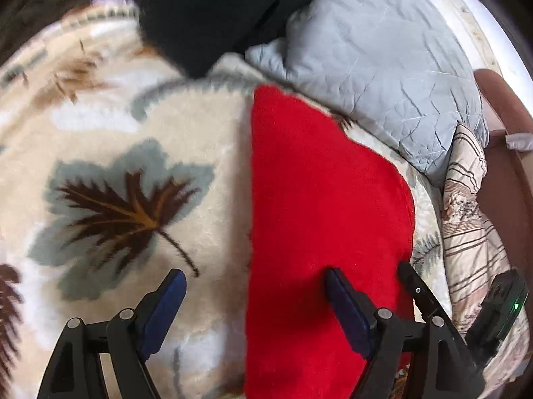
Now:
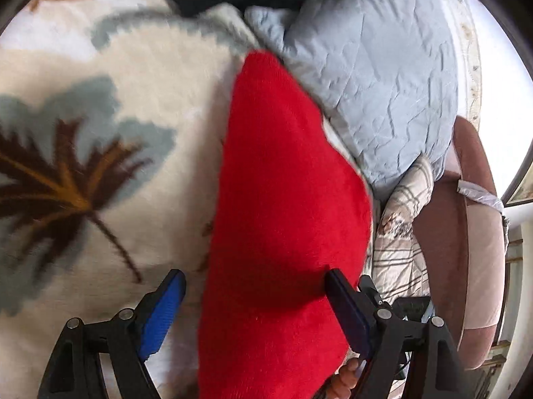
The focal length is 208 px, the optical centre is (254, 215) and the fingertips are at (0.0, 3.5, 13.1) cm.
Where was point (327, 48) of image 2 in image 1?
[319, 58]
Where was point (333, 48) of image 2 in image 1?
[323, 56]
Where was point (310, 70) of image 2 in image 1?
[316, 84]
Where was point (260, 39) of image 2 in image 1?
[266, 73]
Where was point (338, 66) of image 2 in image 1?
[337, 69]
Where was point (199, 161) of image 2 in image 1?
[236, 184]
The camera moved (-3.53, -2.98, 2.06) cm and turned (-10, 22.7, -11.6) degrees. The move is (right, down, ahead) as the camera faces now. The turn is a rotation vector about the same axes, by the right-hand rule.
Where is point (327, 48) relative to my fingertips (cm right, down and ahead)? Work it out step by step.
Same point in image 1: (319, 58)
Lens distortion: too large to triangulate
Depth: about 16.8 cm
Right of the camera: about 8.2 cm
Down from the camera: about -18.9 cm
From the fingertips = (right, down, depth) - fingertips = (8.2, -18.9, 16.8) - (0.0, 3.5, 13.1) = (8.2, -22.4, 3.7) cm
Between the fingers? no
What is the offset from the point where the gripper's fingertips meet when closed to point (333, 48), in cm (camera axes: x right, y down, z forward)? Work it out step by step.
Same point in image 1: (323, 56)
Lens distortion: too large to triangulate
Depth: about 16.7 cm
Right of the camera: about 8.9 cm
Down from the camera: about -19.1 cm
From the fingertips = (right, down, depth) - fingertips = (8.9, -19.1, 16.7) - (0.0, 3.5, 13.1) = (8.9, -22.6, 3.6) cm
Between the fingers? no
